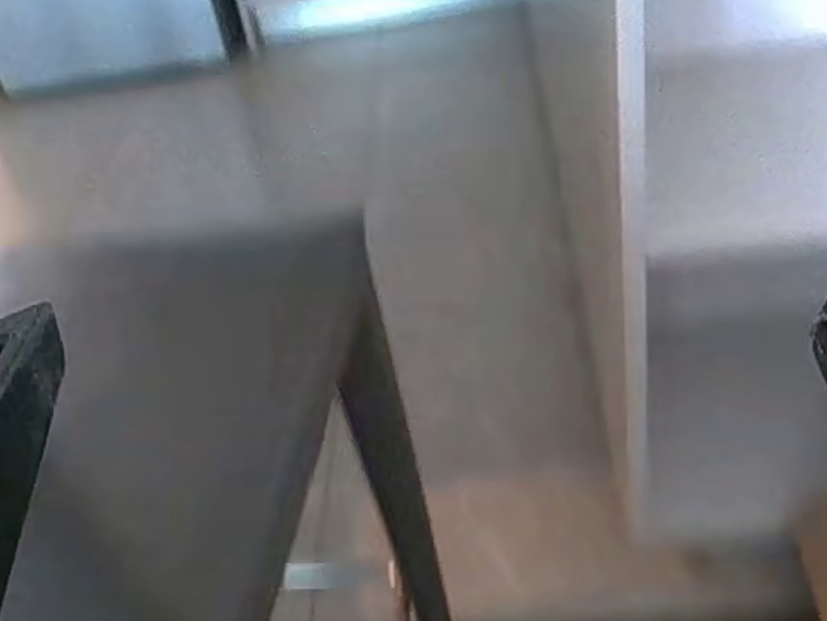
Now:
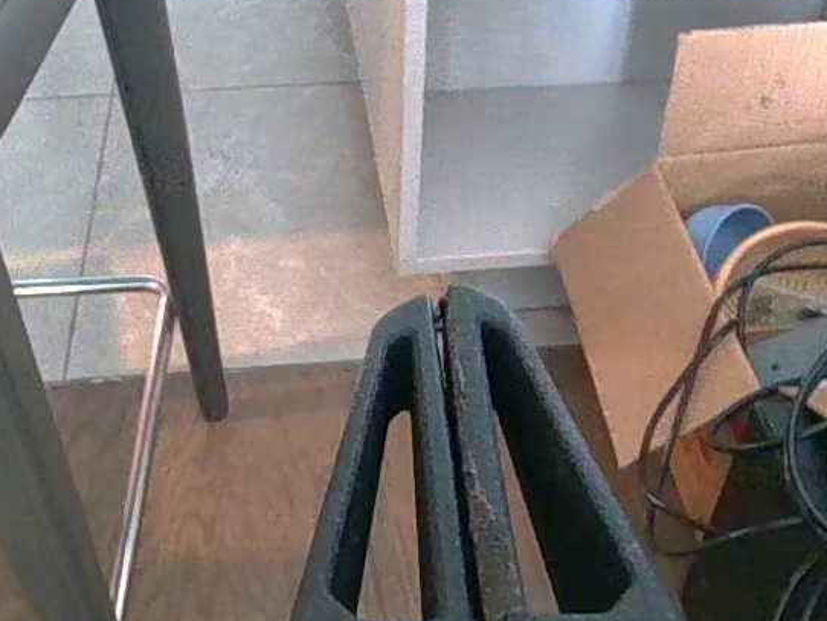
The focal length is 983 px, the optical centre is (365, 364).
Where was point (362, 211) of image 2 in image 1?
[591, 444]
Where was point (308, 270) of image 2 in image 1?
[541, 518]
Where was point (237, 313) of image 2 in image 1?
[469, 567]
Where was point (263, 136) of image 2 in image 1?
[490, 359]
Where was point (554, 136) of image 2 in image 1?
[790, 378]
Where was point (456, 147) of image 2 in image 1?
[685, 394]
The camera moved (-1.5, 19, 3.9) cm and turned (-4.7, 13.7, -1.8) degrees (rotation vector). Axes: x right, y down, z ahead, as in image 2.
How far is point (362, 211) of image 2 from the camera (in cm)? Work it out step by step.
Match in image 1: (591, 444)
Lens distortion: small
Without the rotation = (591, 444) rotated by (4.7, -13.7, 1.8) degrees = (350, 365)
Shift in y = 365 − 211 = 154 px
Pixels from centre = 365 − 364 = 1 px
Depth = (focal length × move down − pixels from centre × move ahead) ÷ shift = (983 × 19 − 1 × 3.9) ÷ 154 = (18677 − 3.9) ÷ 154 = 18673.1 ÷ 154 = 121.3 cm
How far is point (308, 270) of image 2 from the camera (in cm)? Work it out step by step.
Match in image 1: (541, 518)
Lens distortion: small
Without the rotation = (541, 518) rotated by (4.7, -13.7, 1.8) degrees = (300, 436)
Shift in y = 436 − 270 = 166 px
Pixels from centre = 436 − 364 = 72 px
Depth = (focal length × move down − pixels from centre × move ahead) ÷ shift = (983 × 19 − 72 × 3.9) ÷ 166 = (18677 − 280.8) ÷ 166 = 18396.2 ÷ 166 = 110.8 cm
